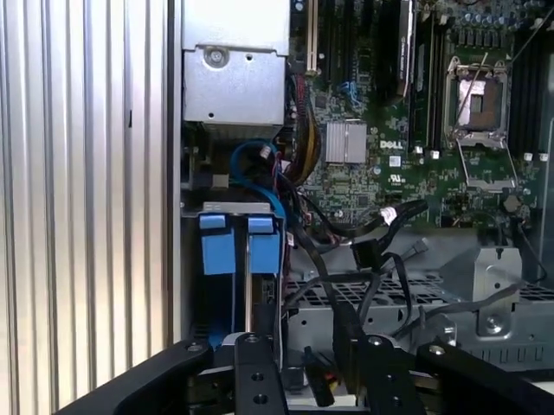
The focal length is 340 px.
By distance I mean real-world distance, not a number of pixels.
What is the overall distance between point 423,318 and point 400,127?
0.21m

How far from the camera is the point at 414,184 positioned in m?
0.39

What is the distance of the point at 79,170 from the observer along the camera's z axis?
1.187ft

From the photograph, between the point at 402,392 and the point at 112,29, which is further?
the point at 112,29

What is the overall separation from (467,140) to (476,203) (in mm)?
75

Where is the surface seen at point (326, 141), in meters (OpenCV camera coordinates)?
(0.052, -0.074, 0.361)

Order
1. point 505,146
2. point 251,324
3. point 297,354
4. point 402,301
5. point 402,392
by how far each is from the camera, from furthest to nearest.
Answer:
point 505,146, point 402,301, point 297,354, point 251,324, point 402,392

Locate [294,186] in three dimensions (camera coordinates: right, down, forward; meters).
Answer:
(0.014, -0.022, 0.293)

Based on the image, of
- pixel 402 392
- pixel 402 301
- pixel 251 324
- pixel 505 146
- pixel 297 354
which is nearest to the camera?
pixel 402 392

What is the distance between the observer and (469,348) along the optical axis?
320 millimetres

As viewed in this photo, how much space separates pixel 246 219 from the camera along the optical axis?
235mm

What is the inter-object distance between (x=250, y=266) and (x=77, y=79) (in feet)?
0.95

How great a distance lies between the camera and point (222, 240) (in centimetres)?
22.9

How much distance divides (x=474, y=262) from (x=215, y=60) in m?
0.28

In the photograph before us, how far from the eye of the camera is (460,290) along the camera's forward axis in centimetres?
33.3

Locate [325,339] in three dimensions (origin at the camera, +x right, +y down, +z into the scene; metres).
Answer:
(0.043, 0.114, 0.303)

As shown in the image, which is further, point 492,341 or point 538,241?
point 538,241

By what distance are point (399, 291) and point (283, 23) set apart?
0.27 meters

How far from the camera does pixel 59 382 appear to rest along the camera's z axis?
1.235 ft

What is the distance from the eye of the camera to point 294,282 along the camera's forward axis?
0.38m

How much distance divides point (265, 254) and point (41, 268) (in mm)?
282

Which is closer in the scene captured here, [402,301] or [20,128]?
[402,301]

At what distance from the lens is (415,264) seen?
15.97 inches
